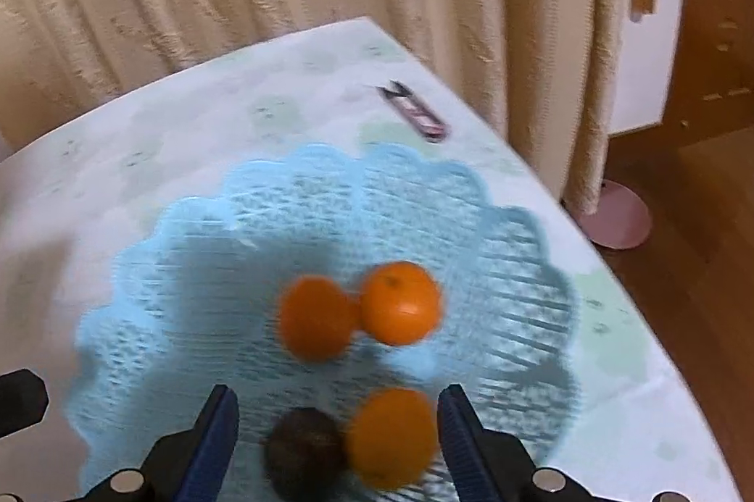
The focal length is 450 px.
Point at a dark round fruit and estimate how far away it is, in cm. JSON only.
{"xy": [304, 454], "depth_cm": 16.1}
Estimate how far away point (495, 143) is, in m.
0.289
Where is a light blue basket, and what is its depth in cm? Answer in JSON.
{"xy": [187, 320], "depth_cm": 22.5}
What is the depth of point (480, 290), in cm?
19.2
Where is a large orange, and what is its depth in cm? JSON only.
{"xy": [401, 303], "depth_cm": 18.7}
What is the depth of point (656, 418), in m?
0.157
